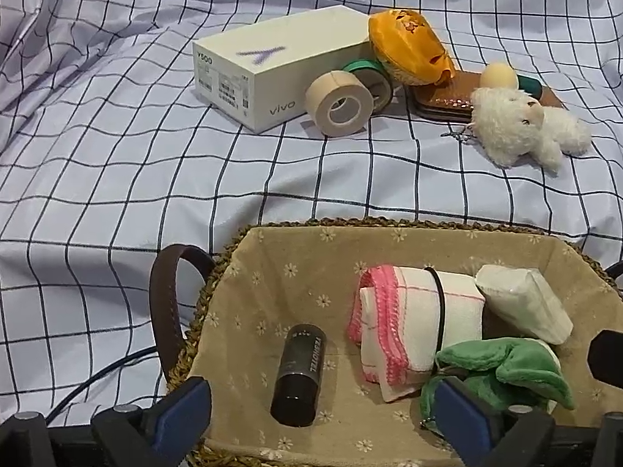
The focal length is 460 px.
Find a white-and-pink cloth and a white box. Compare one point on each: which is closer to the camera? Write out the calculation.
White-and-pink cloth: pixel (394, 323), depth: about 25.3 cm
White box: pixel (255, 71), depth: about 30.2 cm
Depths: 25.3 < 30.2
Answer: white-and-pink cloth
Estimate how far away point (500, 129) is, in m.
0.303
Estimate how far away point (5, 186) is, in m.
0.311
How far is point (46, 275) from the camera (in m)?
0.287
